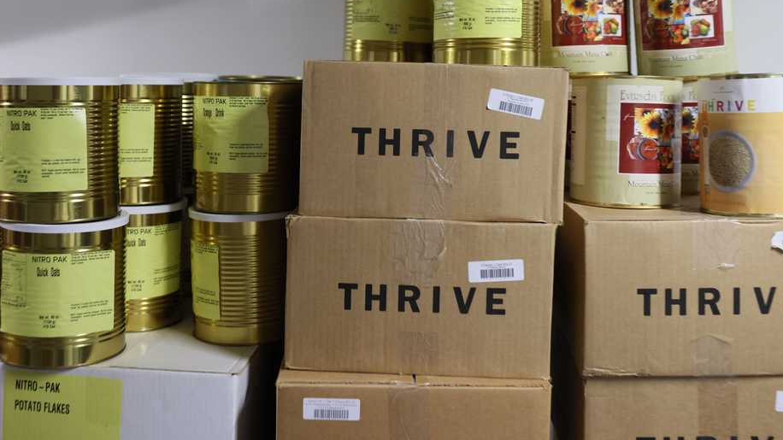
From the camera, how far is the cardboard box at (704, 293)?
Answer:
1.30 meters
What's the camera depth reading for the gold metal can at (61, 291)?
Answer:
1.31 meters
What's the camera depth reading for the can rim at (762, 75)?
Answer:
1.29 meters
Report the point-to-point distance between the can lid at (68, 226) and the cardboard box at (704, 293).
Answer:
0.79 meters
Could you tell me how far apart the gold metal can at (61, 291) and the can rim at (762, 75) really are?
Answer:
0.90 meters
